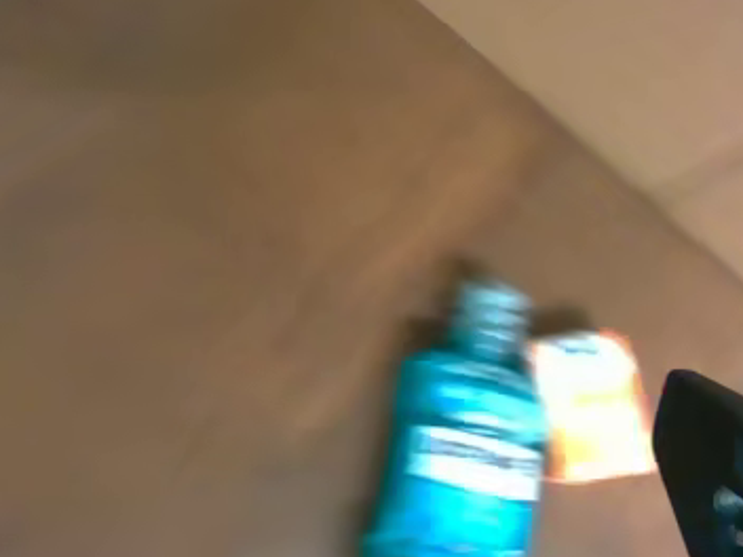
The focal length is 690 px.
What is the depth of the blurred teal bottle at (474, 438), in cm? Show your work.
Real size ≈ 8.0 cm
Opposite edges: (391, 424), (543, 451)
Size in pixels = √((543 - 391)² + (451 - 424)²) = 154 px
Distance from the camera = focal length · real size / size in pixels = 690 · 8.0 / 154 = 35.8 cm
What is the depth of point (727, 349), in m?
0.405
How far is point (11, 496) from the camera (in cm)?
32.7
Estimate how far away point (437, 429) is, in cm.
35.2
